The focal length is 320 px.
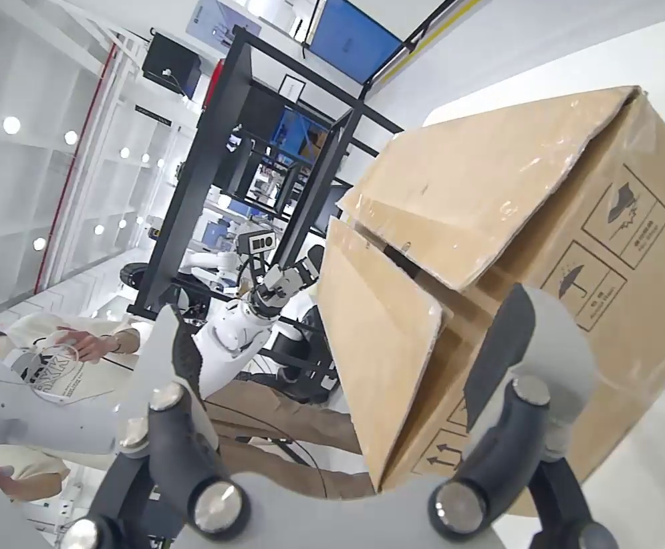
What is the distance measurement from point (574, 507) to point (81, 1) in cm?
430.2

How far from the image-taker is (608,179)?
0.130 meters

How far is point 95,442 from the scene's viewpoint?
1.803 ft

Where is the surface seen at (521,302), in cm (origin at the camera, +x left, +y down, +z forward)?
(-5.1, 0.8, 8.3)

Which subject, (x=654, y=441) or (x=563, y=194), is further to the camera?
(x=654, y=441)

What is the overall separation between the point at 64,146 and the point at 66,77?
0.908 meters

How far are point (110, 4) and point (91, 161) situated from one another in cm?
252.1

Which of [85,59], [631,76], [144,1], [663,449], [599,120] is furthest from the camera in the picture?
[85,59]

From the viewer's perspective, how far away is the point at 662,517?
167 mm

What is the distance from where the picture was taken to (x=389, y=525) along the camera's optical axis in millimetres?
54

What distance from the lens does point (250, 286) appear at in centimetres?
59.7

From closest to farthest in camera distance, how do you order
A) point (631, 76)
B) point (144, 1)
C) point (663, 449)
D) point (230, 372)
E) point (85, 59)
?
1. point (663, 449)
2. point (631, 76)
3. point (230, 372)
4. point (144, 1)
5. point (85, 59)

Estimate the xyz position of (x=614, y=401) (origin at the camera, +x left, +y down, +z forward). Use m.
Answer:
(-0.178, 0.082, 0.185)

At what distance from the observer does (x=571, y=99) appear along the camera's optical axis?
148 millimetres

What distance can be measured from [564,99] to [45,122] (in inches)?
228.49

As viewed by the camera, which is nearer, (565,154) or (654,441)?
(565,154)

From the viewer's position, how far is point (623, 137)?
0.409 ft

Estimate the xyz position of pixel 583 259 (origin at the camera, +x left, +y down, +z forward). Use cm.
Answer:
(-12.0, -0.6, 14.3)

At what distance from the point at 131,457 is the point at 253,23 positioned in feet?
11.791

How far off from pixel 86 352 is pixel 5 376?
0.937 ft

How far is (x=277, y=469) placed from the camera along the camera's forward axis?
0.912 metres

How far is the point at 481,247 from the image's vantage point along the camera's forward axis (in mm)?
156
